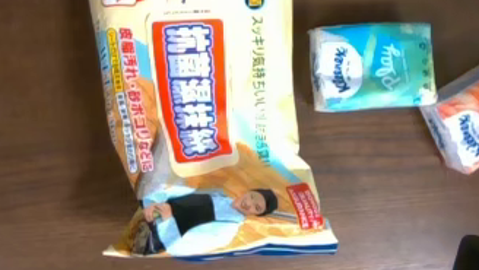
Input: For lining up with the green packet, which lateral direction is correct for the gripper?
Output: Right
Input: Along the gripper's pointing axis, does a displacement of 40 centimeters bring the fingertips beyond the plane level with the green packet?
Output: Yes
